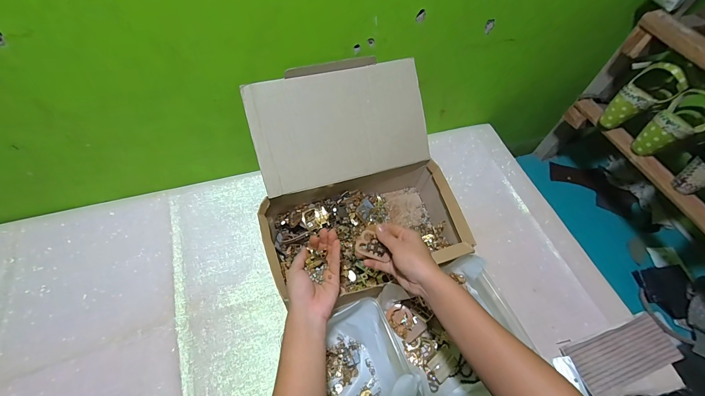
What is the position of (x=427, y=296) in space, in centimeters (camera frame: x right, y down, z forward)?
(9.6, 12.5, 40.2)

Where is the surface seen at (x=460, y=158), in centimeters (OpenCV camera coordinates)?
(26.2, -9.7, 76.1)

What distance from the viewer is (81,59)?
0.408 meters

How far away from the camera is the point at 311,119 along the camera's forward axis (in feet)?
1.847

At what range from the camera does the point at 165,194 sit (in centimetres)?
65.2

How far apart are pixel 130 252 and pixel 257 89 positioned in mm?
387

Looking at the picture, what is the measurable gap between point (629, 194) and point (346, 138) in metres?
0.899

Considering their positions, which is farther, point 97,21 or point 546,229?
point 546,229

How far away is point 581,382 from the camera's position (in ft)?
1.663

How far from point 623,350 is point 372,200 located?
1.665 feet

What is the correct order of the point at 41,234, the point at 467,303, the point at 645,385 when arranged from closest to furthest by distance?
the point at 467,303 → the point at 645,385 → the point at 41,234

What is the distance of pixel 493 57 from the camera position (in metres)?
0.661

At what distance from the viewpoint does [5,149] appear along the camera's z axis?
0.485 m

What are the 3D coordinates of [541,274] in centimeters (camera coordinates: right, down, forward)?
(37.0, 14.9, 61.8)

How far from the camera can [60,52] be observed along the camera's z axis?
1.295 feet

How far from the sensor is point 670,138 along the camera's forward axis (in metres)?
0.596

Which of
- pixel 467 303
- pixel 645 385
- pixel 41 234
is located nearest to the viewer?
pixel 467 303

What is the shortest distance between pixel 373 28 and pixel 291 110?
0.630 ft

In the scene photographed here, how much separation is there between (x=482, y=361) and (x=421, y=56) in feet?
1.656

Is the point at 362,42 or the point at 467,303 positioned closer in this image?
the point at 467,303

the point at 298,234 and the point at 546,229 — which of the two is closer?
the point at 298,234

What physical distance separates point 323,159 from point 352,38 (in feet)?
0.678

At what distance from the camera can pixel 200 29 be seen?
43.7cm
